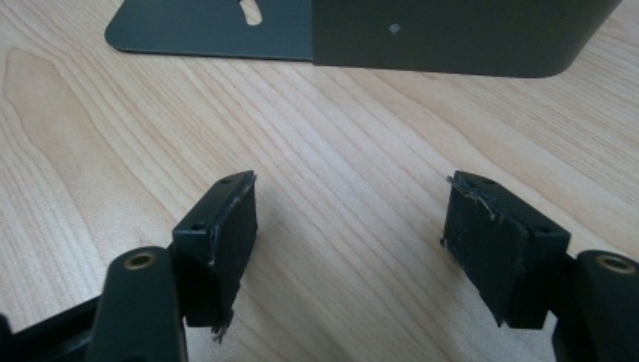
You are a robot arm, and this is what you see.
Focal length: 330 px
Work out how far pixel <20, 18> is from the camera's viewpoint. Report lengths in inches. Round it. 6 in
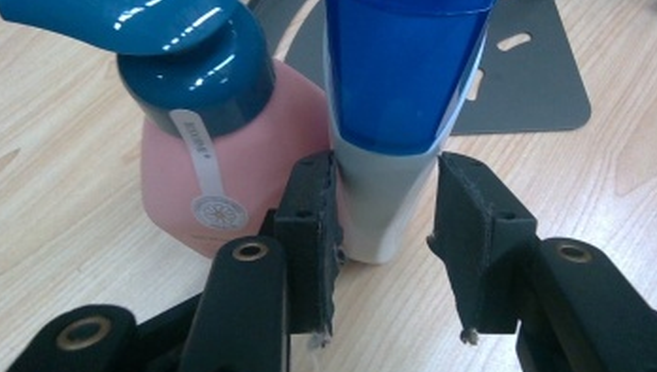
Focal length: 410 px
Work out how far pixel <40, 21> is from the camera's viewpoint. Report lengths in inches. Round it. 3 in
